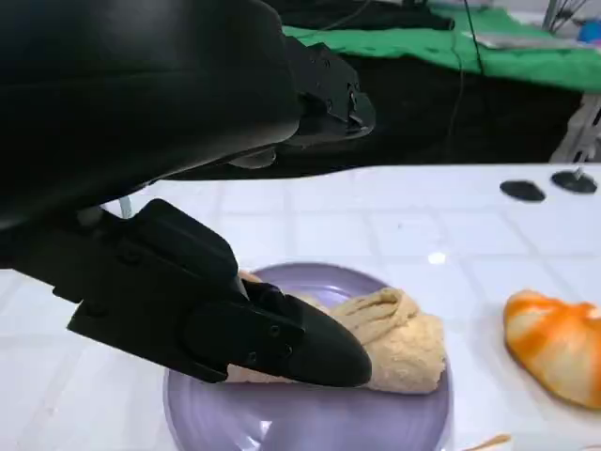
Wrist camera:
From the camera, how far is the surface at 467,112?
About 80.1 centimetres
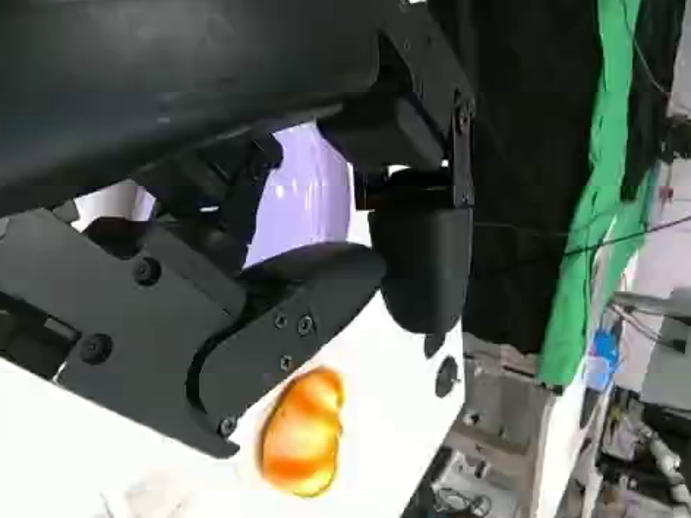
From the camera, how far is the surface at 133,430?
About 35.2 centimetres
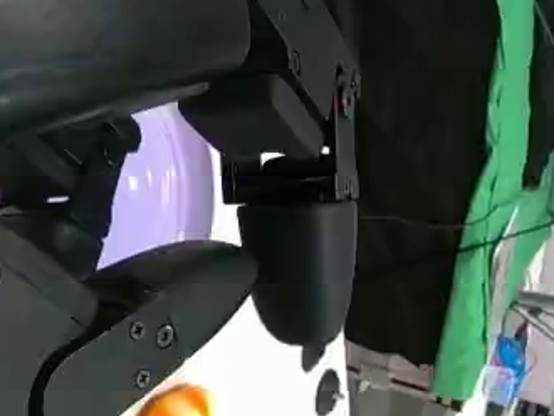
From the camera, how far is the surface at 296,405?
About 69.4 centimetres
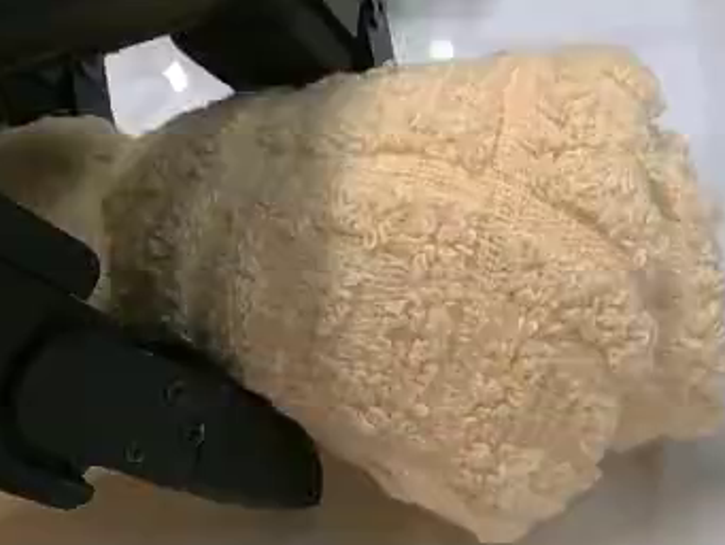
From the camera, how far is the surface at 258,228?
About 10.7 centimetres
